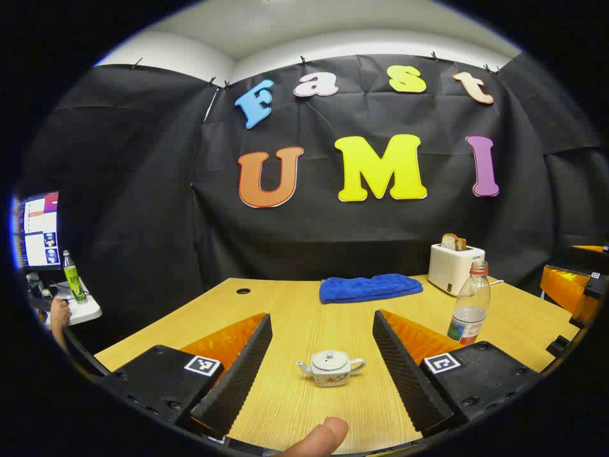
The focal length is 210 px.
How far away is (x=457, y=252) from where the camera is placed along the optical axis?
1.519 feet

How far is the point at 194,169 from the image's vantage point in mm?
878

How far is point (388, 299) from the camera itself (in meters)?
0.547

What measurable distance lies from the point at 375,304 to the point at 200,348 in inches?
21.66

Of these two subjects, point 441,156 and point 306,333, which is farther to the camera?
point 441,156

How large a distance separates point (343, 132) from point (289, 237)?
0.528 m

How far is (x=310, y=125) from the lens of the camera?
0.787 meters

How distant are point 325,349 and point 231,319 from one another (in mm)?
275

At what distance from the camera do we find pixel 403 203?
67.4cm

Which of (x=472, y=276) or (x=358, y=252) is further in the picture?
(x=358, y=252)

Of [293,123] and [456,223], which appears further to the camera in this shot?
[293,123]

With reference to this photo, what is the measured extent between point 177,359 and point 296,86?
1.167 metres

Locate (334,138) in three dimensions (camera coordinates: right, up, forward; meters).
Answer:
(0.114, 0.413, 0.742)

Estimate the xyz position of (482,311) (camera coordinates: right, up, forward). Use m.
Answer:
(0.230, -0.125, 0.167)

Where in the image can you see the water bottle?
(471, 304)

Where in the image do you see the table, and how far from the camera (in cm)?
(300, 317), 49.5 cm

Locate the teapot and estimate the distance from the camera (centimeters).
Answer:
[330,368], 21.1 centimeters

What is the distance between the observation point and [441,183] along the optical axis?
2.017 ft

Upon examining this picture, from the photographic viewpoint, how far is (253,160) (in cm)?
84.5

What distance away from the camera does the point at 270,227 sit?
2.619ft
